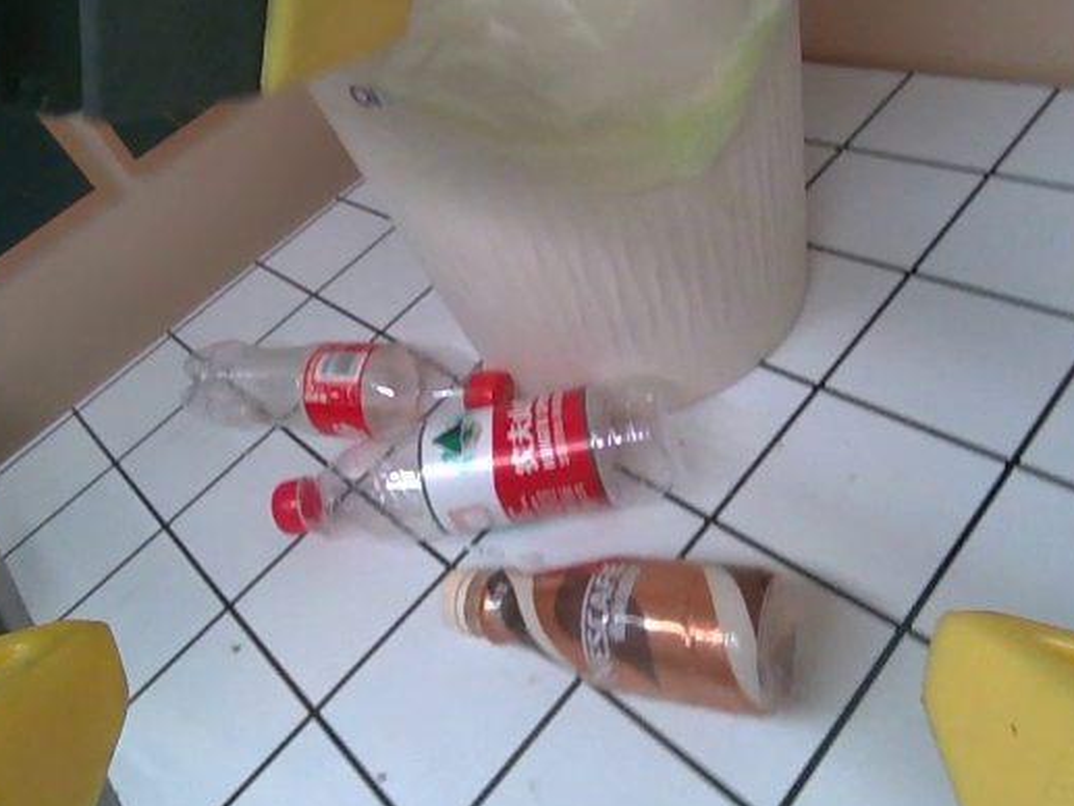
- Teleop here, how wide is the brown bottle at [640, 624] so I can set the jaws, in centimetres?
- Best guess: 5.5 centimetres.
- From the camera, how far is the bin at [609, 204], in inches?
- 13.9 inches from the camera.
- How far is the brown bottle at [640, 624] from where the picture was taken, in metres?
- About 0.326 metres.
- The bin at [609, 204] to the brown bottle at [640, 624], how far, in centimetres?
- That's roughly 17.4 centimetres.
